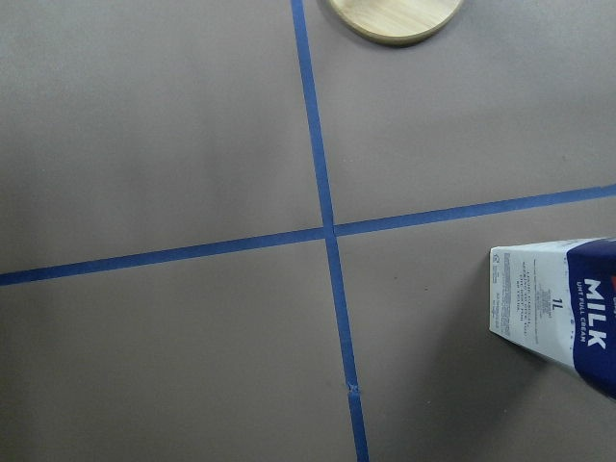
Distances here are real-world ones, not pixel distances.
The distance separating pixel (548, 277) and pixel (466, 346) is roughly 11.3 cm.
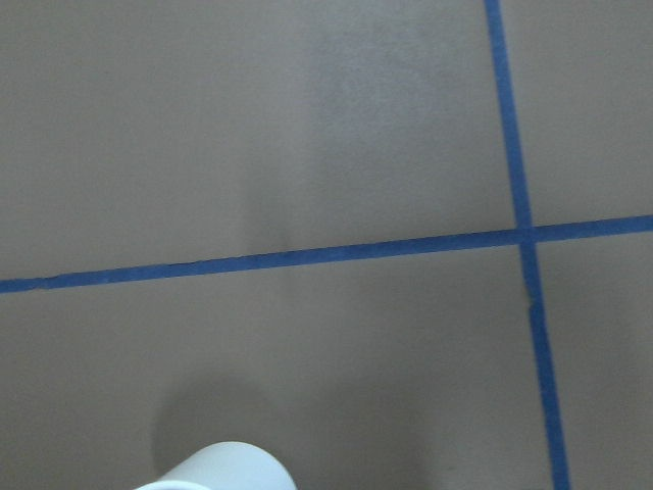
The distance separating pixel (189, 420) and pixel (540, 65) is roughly 33.3 cm.
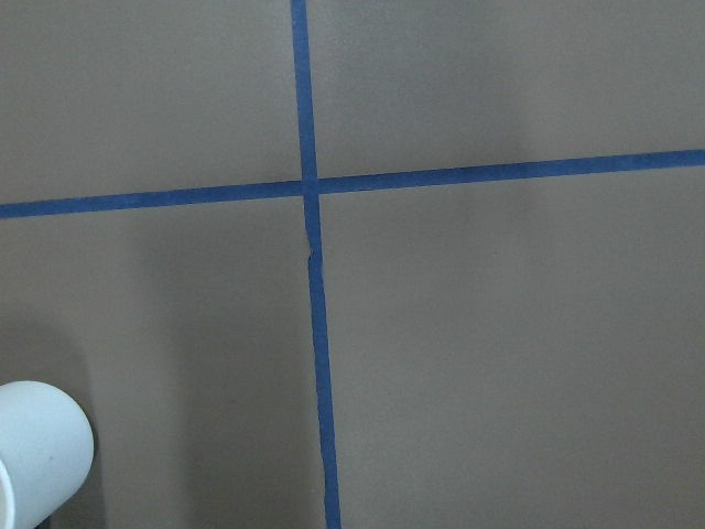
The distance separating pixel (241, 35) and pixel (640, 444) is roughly 37.2 cm.
